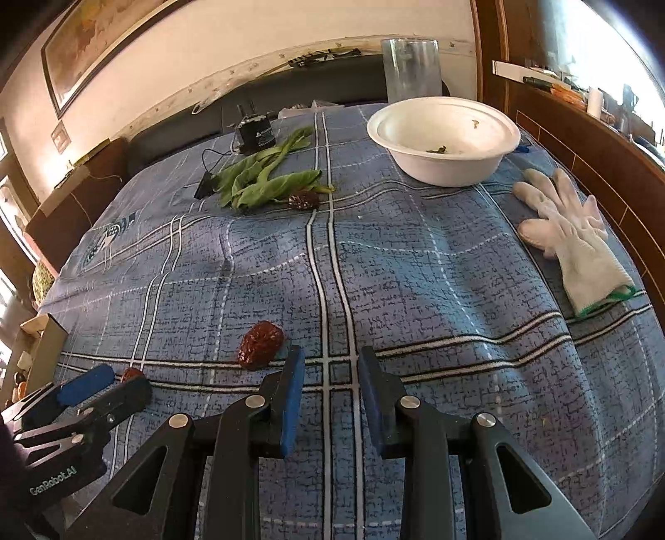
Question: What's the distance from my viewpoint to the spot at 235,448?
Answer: 57 mm

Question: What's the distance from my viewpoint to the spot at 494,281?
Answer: 134 mm

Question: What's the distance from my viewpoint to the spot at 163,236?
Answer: 237 mm

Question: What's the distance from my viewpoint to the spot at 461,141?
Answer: 222 mm

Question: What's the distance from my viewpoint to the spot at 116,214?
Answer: 376 mm

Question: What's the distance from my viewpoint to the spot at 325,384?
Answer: 123 mm

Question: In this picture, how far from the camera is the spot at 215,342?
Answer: 151 mm

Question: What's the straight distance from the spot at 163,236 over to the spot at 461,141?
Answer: 347 mm

